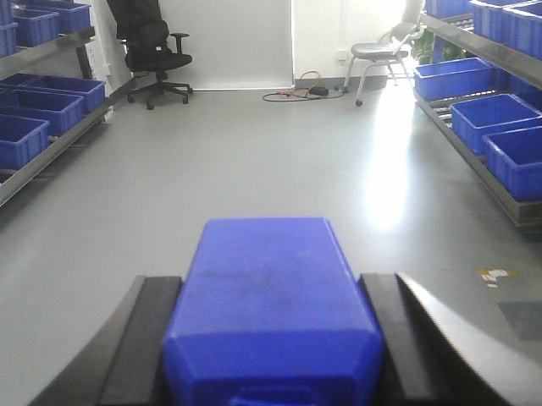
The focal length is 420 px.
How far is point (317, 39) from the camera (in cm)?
393.3
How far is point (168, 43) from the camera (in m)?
4.025
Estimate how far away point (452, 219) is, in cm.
195.2
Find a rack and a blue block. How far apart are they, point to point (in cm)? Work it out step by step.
Rack: pixel (526, 213), depth ~ 165.0 cm
Blue block: pixel (273, 327), depth ~ 7.8 cm
Offset across the image ~ 100.4 cm
Depth offset = 165.0 - 7.8 = 157.2 cm
Total distance = sqrt(offset across the image**2 + depth offset**2) = sqrt(100.4**2 + 157.2**2) = 186.5 cm
